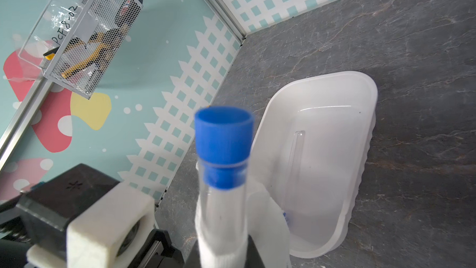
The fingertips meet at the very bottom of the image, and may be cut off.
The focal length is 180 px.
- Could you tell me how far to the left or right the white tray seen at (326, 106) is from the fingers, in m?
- The off-center distance of the white tray seen at (326, 106) from the gripper centerline is 0.184 meters right.
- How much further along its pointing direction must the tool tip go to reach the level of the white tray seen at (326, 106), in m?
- Counting only the direction the gripper points, the white tray seen at (326, 106) is ahead of the jaw tips by 0.257 meters.
